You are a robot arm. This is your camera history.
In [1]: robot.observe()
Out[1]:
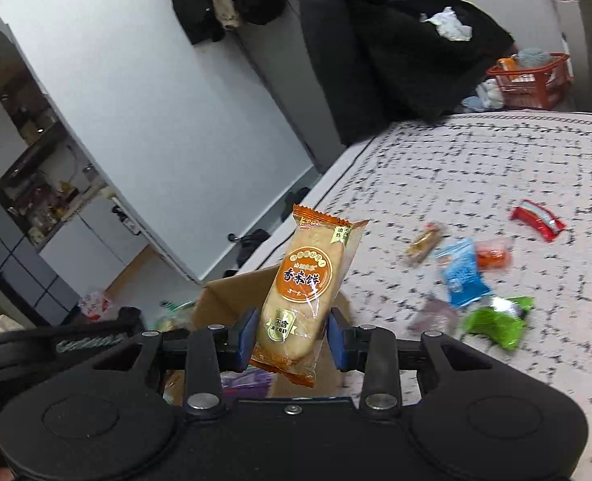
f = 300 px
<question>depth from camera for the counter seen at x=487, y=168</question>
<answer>33.9 cm.</answer>
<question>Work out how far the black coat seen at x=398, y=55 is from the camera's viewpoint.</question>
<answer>46.4 cm.</answer>
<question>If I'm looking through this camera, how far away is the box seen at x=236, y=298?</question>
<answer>33.9 cm.</answer>
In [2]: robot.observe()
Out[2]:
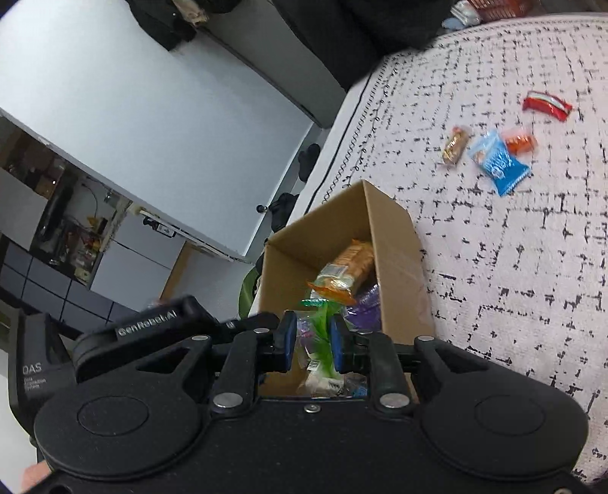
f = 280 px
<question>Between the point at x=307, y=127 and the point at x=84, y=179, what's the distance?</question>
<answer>221.9 cm.</answer>
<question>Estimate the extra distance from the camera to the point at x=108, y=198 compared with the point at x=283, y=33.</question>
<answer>115.8 cm.</answer>
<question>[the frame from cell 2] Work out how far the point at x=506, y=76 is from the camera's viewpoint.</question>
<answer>26.1 cm.</answer>
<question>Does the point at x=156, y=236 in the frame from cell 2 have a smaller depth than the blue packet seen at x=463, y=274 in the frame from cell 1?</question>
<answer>No.</answer>
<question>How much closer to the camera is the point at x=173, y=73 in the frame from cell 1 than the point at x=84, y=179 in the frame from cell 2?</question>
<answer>86.4 cm.</answer>
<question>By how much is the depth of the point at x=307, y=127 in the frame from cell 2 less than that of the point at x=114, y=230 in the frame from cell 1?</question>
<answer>55.6 cm.</answer>
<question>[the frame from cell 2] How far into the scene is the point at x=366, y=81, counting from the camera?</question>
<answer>50.4 cm.</answer>
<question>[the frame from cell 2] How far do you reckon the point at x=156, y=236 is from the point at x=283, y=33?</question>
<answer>188.4 cm.</answer>
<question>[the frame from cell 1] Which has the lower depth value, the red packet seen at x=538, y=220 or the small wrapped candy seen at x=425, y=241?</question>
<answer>The red packet.</answer>
